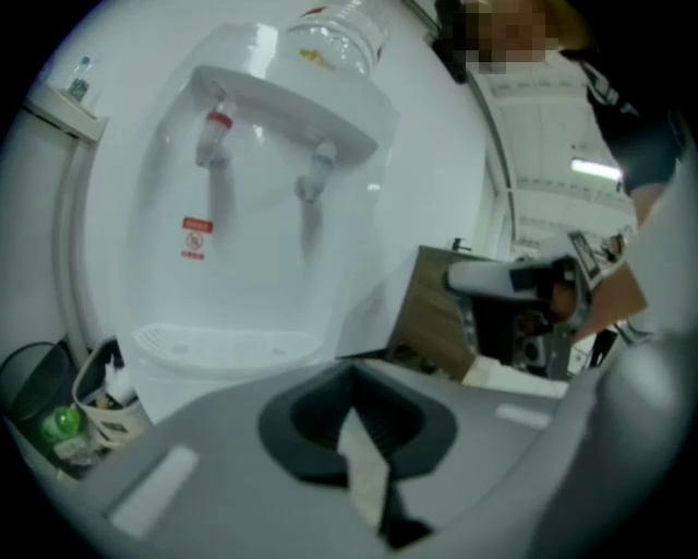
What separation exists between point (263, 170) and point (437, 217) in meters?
1.031

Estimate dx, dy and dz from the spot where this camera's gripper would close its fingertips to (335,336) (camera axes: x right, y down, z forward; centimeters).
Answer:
(-3.1, 3.4, 13.1)

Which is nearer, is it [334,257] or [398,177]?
[334,257]

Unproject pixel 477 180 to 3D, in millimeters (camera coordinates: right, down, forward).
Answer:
(1182, -921, 1174)

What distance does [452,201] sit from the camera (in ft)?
3.201

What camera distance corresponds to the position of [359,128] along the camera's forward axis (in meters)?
0.167

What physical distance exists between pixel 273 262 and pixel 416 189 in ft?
2.727

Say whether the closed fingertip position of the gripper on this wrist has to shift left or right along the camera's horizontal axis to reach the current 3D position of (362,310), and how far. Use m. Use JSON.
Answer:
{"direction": "right", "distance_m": 0.050}

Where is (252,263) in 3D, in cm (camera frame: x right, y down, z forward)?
(-11.8, -1.9, 18.2)

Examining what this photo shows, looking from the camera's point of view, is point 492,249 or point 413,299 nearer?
point 413,299

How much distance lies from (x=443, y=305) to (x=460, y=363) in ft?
0.950

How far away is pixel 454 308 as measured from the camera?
69.9cm

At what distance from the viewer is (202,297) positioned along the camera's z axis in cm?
15.7

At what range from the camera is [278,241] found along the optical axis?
0.633 feet

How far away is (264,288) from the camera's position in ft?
0.648

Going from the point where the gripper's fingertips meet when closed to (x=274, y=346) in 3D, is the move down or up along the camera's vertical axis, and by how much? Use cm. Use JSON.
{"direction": "down", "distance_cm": 3.3}

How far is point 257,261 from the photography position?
185mm

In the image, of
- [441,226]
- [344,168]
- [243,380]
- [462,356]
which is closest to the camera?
[243,380]

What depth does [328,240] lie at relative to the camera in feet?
0.728

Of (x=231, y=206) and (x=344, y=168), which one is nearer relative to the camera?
(x=231, y=206)

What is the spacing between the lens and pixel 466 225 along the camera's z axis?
3.911 feet

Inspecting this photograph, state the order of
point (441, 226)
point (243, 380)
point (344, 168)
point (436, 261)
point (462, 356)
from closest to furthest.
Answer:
point (243, 380)
point (344, 168)
point (462, 356)
point (436, 261)
point (441, 226)

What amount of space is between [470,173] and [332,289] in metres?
1.631

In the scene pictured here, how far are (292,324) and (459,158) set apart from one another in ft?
4.891

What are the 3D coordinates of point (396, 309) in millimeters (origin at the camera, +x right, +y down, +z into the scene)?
(267, 176, 925)

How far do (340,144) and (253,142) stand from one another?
11.0 cm

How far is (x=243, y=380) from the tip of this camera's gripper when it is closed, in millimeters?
136
